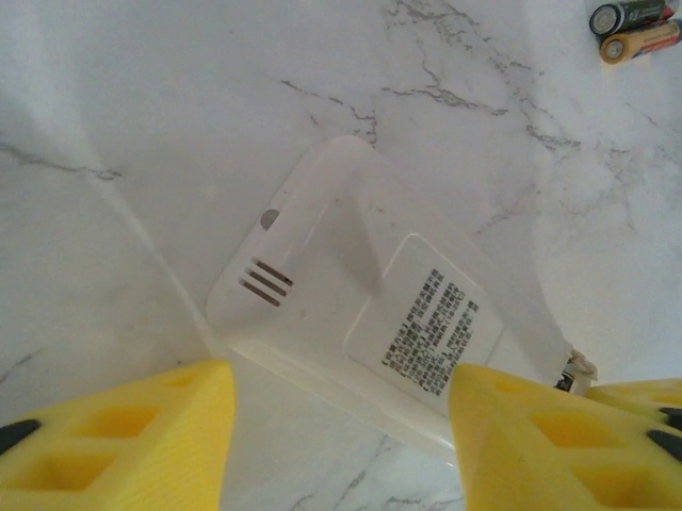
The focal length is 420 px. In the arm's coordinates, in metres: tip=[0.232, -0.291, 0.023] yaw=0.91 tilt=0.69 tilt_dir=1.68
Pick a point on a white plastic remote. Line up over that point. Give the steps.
White plastic remote: at (352, 309)
Spot straight below the gripper: (343, 383)
Error right in the picture ≈ -0.001 m
Error up in the picture ≈ 0.018 m
Picture right, in the arm's axes = (cos(yaw), sin(yaw)) = (cos(0.91), sin(0.91)) = (0.614, 0.790)
Picture up, in the arm's axes = (-sin(yaw), cos(yaw)) = (-0.790, 0.614)
Move = error right · picture right + error up · picture up = -0.001 · (0.614, 0.790) + 0.018 · (-0.790, 0.614) = (-0.015, 0.010) m
New position = tip + move = (0.232, -0.291) + (-0.015, 0.010) = (0.217, -0.281) m
Distance to move = √((-0.015)² + 0.010²) = 0.018 m
Already lined up (within 0.02 m)? 0.018 < 0.02, so yes
